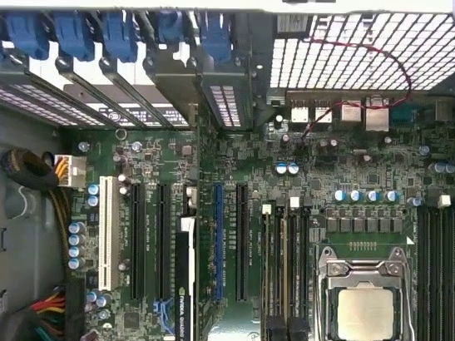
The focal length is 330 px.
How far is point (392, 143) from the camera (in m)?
0.26
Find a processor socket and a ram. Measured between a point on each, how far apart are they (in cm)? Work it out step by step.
Processor socket: at (362, 312), depth ≈ 25.3 cm
Ram: at (287, 266), depth ≈ 25.9 cm
Difference in the image plane ≈ 6.7 cm
Depth difference = 25.9 - 25.3 = 0.6 cm
Distance = sqrt(difference in the image plane^2 + depth difference^2) = sqrt(6.7^2 + 0.6^2) = 6.7 cm
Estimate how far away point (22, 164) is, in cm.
19.9
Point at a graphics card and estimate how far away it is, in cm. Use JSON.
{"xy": [185, 291], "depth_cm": 19.0}
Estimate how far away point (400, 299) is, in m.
0.26
